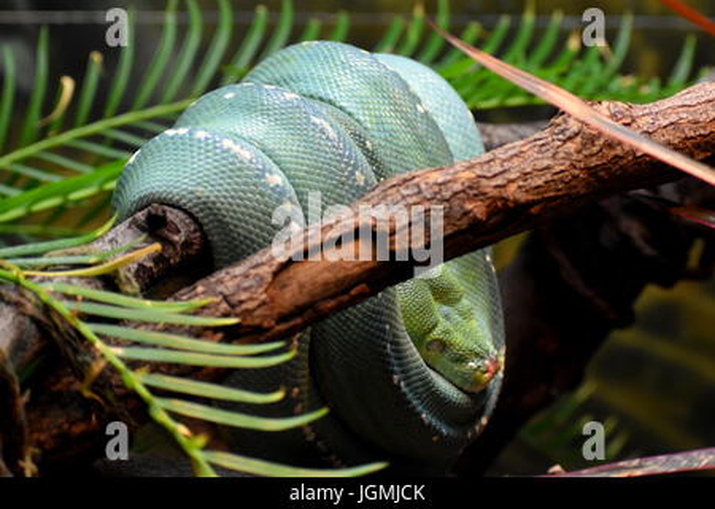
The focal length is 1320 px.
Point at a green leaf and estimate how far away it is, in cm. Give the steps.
Pixel: (283, 470)
Edges: (204, 457), (385, 466)
Apparent span = sqrt((385 - 204)**2 + (466 - 457)**2) = 181 px
True span ~ 8.0 cm
Distance from the camera = focal length * true span / apparent span = 1320 * 8.0 / 181 = 58.3 cm
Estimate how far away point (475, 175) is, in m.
0.664
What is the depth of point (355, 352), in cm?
77.0
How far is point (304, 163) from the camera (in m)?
0.766
